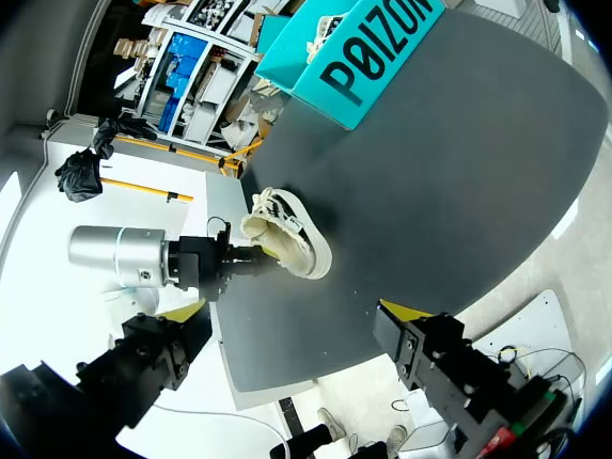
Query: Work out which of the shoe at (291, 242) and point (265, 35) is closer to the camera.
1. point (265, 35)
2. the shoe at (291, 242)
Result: 2. the shoe at (291, 242)
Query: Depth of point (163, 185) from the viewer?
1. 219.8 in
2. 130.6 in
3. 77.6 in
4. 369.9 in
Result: 3. 77.6 in
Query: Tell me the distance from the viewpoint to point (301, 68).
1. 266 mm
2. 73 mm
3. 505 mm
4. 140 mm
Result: 3. 505 mm
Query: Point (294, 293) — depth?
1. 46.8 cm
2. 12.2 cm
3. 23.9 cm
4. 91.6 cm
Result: 1. 46.8 cm
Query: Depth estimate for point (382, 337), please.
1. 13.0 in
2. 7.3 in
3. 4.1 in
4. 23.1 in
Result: 3. 4.1 in
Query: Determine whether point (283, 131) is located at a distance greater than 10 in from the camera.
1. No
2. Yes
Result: 2. Yes
